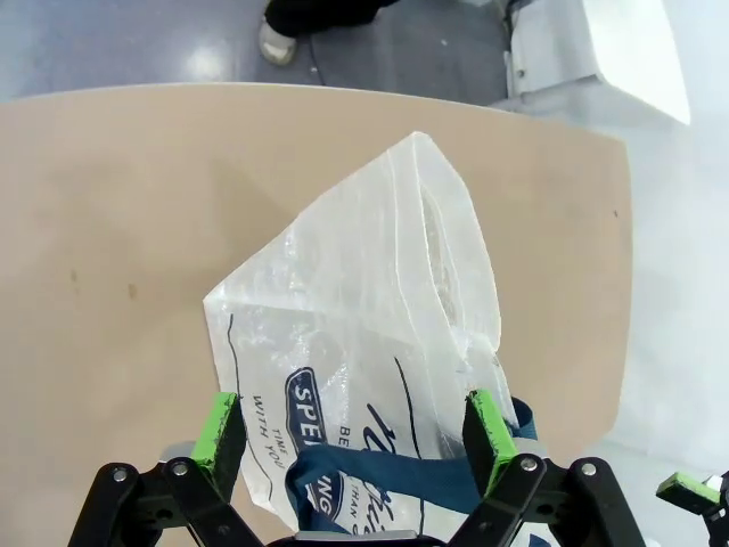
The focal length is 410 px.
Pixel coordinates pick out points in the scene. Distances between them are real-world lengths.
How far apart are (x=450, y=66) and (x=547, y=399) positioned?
1.46 metres

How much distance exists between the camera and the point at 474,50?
1575mm

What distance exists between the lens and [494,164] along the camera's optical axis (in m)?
0.49

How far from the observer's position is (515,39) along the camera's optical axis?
1541mm

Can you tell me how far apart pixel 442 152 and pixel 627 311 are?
51.6 centimetres

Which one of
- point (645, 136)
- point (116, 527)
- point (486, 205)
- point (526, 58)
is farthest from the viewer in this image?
point (526, 58)

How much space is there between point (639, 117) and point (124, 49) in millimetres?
1681

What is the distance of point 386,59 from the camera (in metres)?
1.38

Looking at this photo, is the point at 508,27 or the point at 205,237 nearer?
the point at 205,237

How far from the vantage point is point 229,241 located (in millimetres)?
371

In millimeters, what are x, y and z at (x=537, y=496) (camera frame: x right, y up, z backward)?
(41, -50, -88)

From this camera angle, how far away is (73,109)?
28.2cm

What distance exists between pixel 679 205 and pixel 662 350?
17.60 inches

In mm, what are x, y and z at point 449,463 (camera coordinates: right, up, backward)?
(30, -67, -152)

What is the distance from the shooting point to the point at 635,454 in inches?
42.88

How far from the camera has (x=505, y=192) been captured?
1.646ft

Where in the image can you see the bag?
[365,331]

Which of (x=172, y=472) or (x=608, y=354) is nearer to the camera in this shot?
(x=172, y=472)
